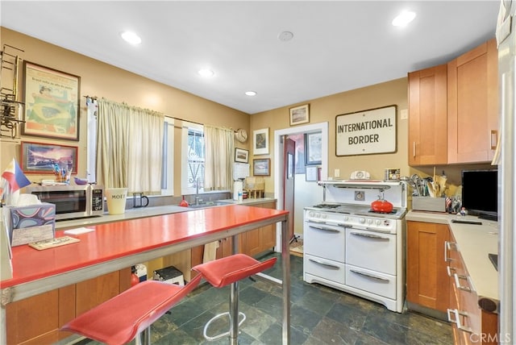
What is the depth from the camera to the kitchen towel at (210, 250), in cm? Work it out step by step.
Opposite edges: (218, 241), (202, 263)
Real size parallel to the image plane ≈ 32.8 cm
Apparent size = √((218 − 202)² + (263 − 241)²) = 27 px
Focal length ≈ 210 px
Distance = focal length × real size / apparent size = 210 × 32.8 / 27 = 255.1 cm
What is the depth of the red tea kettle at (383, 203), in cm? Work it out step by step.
Opposite edges: (370, 206), (393, 206)
Real size parallel to the image plane ≈ 26.0 cm
Apparent size = 393 − 370 = 23 px
Distance = focal length × real size / apparent size = 210 × 26.0 / 23 = 237.4 cm
